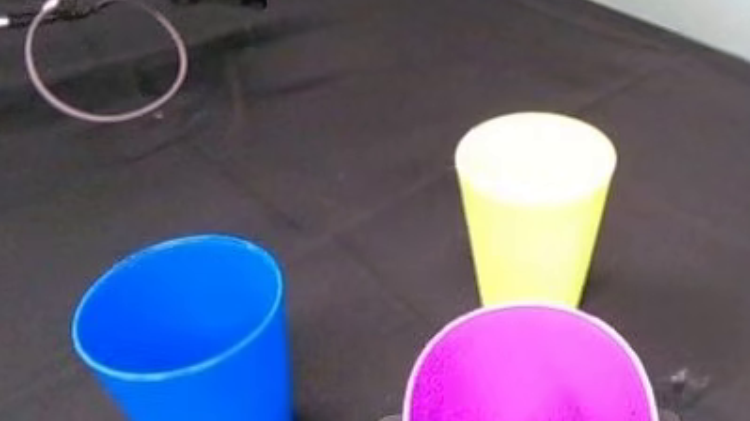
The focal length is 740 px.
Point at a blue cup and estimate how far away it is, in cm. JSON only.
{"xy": [179, 327], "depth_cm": 27.0}
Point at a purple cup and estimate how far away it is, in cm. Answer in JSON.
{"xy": [531, 406], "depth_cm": 19.4}
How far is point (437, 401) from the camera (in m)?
0.18
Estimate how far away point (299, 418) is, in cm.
29.6
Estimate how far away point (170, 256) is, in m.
0.26
